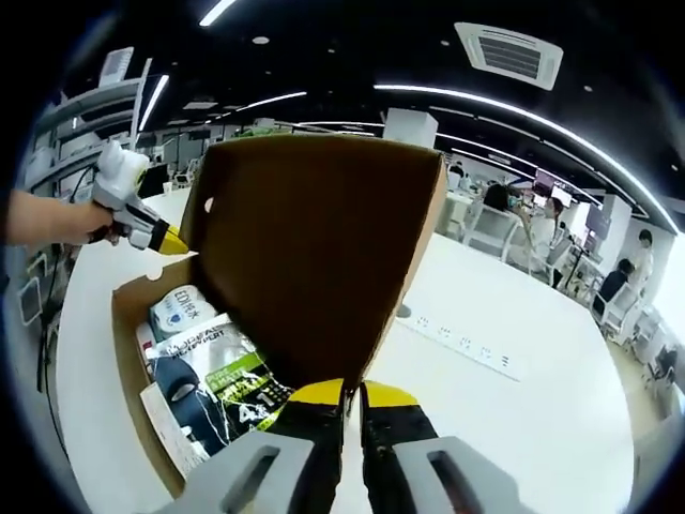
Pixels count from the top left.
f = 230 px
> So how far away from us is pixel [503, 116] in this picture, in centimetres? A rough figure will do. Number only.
298
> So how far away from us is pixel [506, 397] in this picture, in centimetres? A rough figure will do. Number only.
24
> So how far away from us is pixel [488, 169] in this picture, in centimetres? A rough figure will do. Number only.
500
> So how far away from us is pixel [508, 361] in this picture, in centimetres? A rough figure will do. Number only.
30
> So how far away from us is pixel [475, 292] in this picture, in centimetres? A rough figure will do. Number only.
50
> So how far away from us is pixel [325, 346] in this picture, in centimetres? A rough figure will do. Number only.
16
